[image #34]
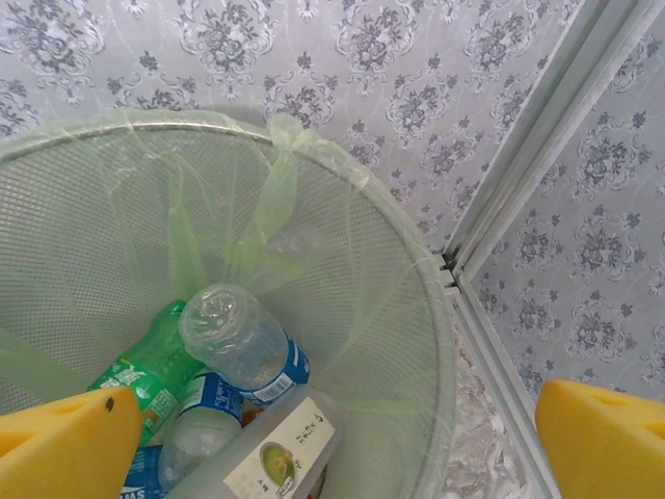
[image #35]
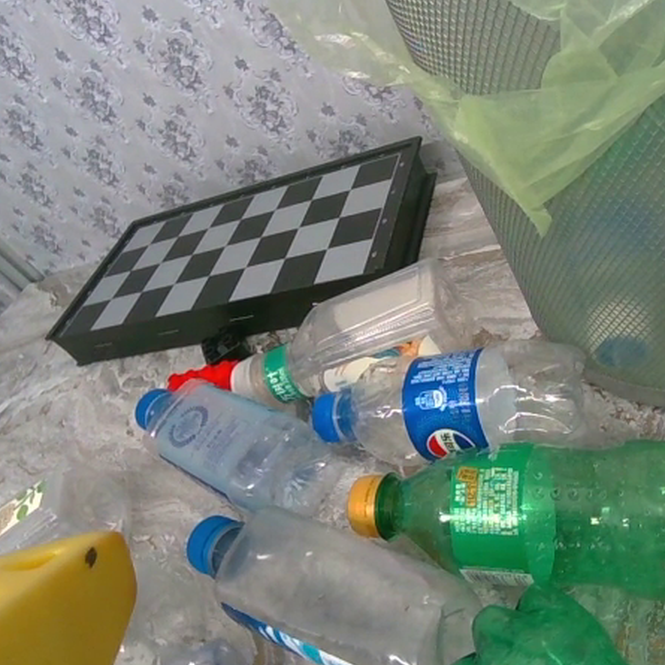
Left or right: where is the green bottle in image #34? Left
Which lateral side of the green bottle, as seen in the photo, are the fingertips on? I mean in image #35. Left
